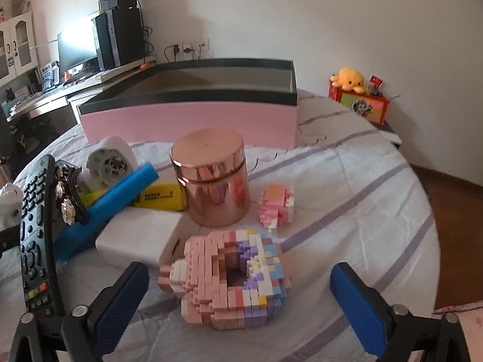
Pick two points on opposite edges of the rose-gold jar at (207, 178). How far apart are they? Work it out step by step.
True span ~ 4.0 cm
Opposite edges: (180, 184), (246, 171)
Span in pixels = sqrt((246 - 180)**2 + (184 - 171)**2) = 67 px
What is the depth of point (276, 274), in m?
0.098
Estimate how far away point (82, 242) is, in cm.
13.2
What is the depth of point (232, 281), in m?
0.114
